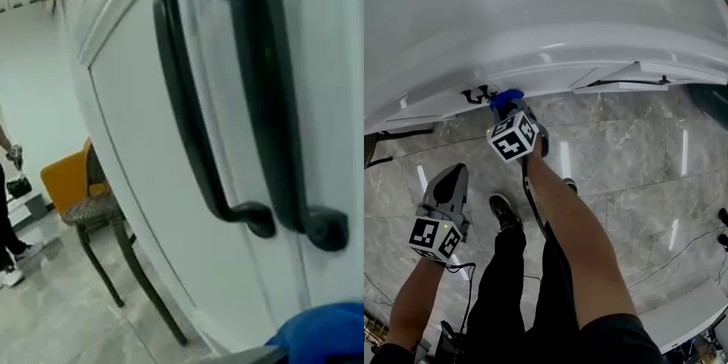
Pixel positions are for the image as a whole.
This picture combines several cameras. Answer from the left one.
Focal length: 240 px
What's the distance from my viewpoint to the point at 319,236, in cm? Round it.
7
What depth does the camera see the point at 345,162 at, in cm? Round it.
6
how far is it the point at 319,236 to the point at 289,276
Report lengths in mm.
49
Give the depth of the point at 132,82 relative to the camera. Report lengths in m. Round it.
0.18
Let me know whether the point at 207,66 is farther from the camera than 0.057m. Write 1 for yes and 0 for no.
1
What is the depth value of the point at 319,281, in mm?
89
